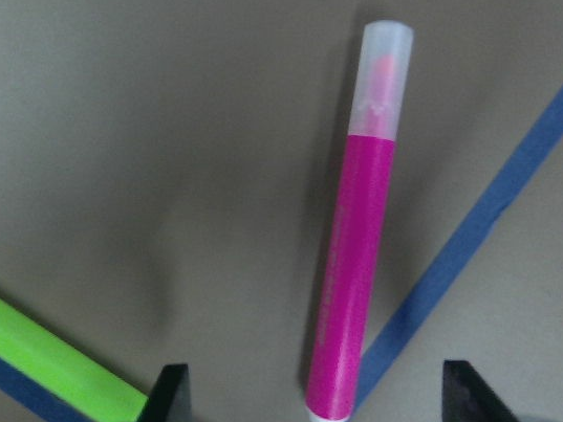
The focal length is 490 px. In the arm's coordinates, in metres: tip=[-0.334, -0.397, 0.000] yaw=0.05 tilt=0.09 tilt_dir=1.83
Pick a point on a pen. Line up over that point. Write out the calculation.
Pen: at (386, 40)
Going straight down, the gripper lands at: (313, 380)
Gap right in the picture ≈ 0.025 m
Gap up in the picture ≈ 0.110 m
Picture right, in the arm's axes = (cos(yaw), sin(yaw)) = (cos(0.05), sin(0.05)) = (0.999, 0.050)
Picture up, in the arm's axes = (-sin(yaw), cos(yaw)) = (-0.050, 0.999)
Move = gap right * picture right + gap up * picture up = 0.025 * (0.999, 0.050) + 0.110 * (-0.050, 0.999) = (0.019, 0.111) m
Goal = tip + move = (-0.334, -0.397) + (0.019, 0.111) = (-0.315, -0.286) m
Distance to move = sqrt(0.019^2 + 0.111^2) = 0.113 m
Lined up to begin with (within 0.02 m)? 0.113 >= 0.02, so no
